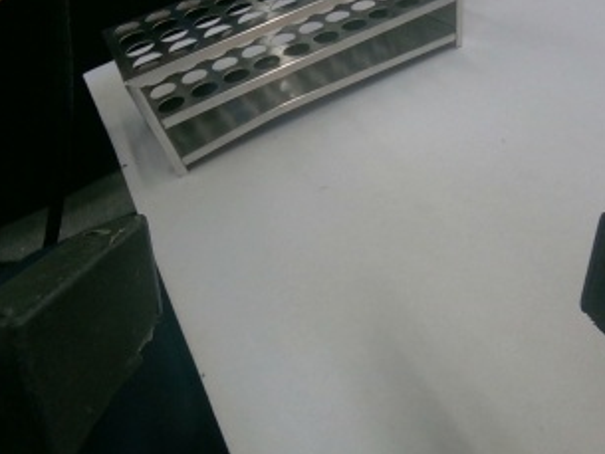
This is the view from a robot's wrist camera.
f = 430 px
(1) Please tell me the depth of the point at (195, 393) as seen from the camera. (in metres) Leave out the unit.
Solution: 0.193
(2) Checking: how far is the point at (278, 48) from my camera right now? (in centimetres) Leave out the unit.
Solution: 30.4
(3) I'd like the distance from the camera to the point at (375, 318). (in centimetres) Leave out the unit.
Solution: 19.3
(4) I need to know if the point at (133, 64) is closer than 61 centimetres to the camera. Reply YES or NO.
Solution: YES
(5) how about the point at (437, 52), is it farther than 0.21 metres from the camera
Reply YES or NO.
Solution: YES
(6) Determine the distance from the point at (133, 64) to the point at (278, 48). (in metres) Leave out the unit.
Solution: 0.096
